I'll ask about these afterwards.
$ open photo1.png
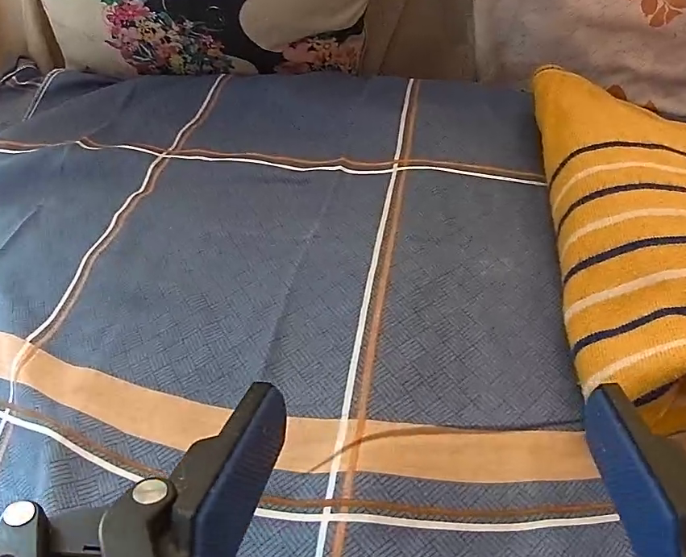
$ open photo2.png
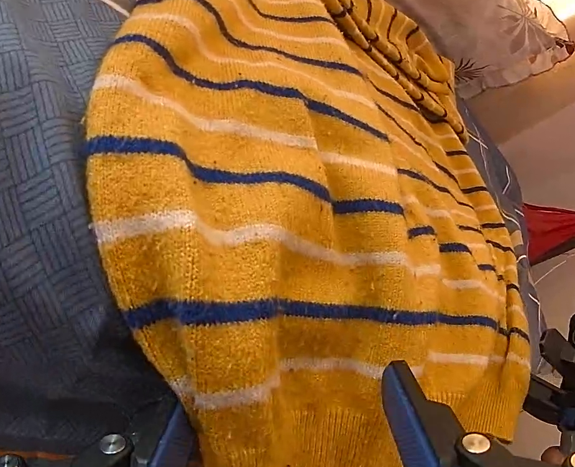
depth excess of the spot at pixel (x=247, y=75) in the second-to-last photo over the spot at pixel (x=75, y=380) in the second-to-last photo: 21.4 centimeters
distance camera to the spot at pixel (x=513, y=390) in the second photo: 17.3 centimeters
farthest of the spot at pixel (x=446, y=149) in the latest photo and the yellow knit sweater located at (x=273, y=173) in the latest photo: the spot at pixel (x=446, y=149) in the latest photo
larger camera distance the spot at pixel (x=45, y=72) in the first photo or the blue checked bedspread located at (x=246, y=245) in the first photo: the spot at pixel (x=45, y=72) in the first photo
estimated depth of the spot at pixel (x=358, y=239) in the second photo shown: 13.1 centimeters
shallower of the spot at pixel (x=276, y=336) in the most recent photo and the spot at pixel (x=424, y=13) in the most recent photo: the spot at pixel (x=276, y=336) in the most recent photo
